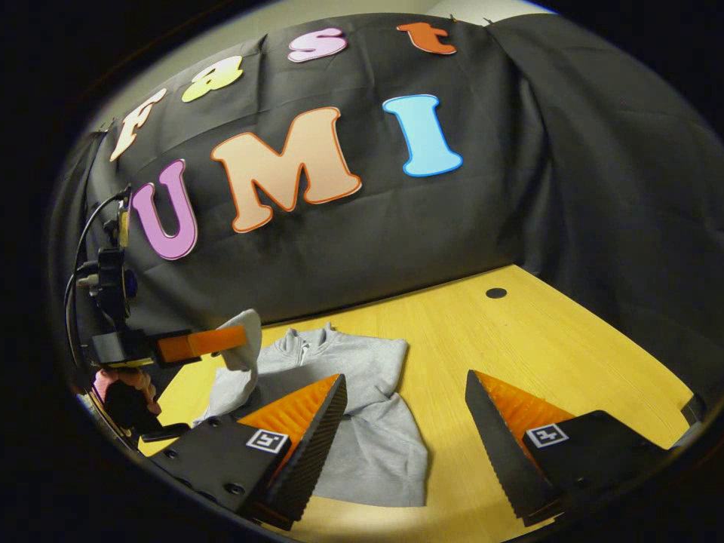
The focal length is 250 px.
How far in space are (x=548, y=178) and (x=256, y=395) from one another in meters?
1.024

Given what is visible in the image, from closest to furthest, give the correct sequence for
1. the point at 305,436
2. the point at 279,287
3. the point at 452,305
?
the point at 305,436 → the point at 452,305 → the point at 279,287

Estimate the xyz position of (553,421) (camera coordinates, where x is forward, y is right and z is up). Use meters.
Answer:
(0.060, 0.079, -0.075)

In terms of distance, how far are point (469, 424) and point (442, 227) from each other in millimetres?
527

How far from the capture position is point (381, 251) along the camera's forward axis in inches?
25.14

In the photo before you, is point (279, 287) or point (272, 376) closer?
point (272, 376)

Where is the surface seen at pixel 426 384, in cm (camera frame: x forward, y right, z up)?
(34.6, 9.9, -21.0)

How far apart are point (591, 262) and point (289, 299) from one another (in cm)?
97.0

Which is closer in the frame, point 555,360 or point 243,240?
point 555,360

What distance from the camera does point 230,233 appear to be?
2.017 ft

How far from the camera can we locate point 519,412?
0.249 ft

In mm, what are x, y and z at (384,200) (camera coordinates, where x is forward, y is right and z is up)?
(616, 54, 212)

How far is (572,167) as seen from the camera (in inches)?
18.36

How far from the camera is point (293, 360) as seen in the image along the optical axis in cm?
49.5

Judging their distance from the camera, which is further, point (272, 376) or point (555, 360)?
point (272, 376)

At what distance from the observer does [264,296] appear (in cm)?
67.6

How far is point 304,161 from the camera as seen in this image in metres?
0.584

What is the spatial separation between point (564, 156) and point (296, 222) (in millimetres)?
857

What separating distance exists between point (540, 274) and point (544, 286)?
0.204 metres

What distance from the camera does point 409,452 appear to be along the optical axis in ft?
0.739

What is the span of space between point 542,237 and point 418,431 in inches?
27.78

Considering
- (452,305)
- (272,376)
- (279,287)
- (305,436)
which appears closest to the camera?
(305,436)

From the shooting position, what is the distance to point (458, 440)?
0.225 m
